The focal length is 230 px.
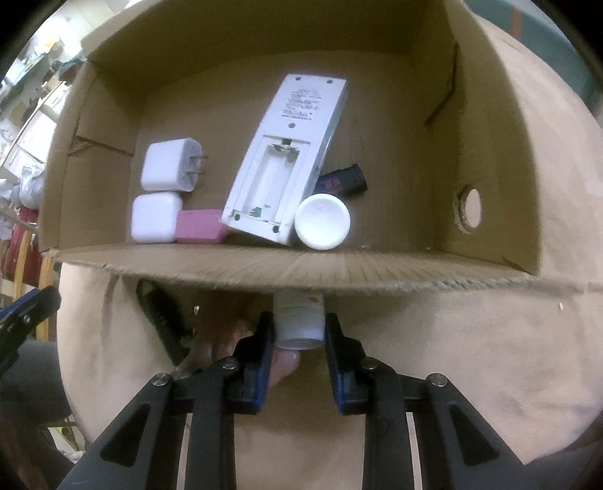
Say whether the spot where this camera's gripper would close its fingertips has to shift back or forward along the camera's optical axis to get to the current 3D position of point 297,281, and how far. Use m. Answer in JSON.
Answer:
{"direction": "back", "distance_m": 0.063}

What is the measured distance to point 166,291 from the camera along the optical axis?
15.1cm

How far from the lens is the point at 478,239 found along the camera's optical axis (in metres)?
0.098

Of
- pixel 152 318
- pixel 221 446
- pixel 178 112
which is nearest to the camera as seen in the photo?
pixel 221 446

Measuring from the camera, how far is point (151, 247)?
14.2cm

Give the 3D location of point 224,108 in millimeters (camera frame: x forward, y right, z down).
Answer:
(158, -64, -129)

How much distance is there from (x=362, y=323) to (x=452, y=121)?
0.145m

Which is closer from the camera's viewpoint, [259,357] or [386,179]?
[259,357]

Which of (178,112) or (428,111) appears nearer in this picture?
(428,111)

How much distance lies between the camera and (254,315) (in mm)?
137

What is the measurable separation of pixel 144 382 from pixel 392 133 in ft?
0.891

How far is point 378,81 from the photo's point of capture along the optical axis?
0.439 feet

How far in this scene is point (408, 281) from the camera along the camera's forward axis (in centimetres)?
6.2

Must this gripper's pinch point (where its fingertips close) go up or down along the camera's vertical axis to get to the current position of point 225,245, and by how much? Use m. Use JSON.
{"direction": "up", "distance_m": 0.047}

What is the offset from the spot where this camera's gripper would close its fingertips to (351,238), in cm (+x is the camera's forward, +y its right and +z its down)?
(1.5, 3.1, -5.1)

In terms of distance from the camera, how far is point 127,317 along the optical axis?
158 mm

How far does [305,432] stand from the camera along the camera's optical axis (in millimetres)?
116

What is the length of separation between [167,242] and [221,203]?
0.053m

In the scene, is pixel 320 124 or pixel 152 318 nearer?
pixel 320 124

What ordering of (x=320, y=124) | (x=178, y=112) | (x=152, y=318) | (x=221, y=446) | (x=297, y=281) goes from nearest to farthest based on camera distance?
(x=221, y=446), (x=297, y=281), (x=320, y=124), (x=152, y=318), (x=178, y=112)

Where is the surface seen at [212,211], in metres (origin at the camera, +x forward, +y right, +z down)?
(0.157, -0.063, -0.036)

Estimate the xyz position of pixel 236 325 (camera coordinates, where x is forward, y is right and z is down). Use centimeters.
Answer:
(13.1, -3.8, 3.9)

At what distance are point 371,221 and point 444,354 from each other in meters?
0.098

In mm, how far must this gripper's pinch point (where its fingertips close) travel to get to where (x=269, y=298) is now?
26

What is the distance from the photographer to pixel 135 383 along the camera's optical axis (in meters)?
0.141

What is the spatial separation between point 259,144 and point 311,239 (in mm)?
65

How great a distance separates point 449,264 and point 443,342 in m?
0.062
